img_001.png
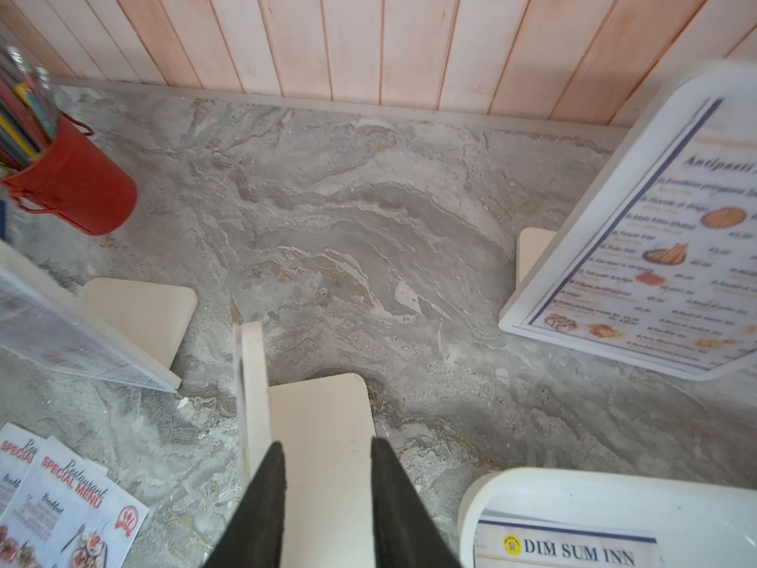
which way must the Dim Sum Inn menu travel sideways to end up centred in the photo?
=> Left
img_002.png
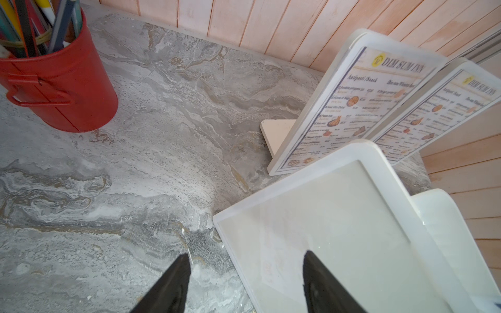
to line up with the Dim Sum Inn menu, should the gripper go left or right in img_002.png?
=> Right
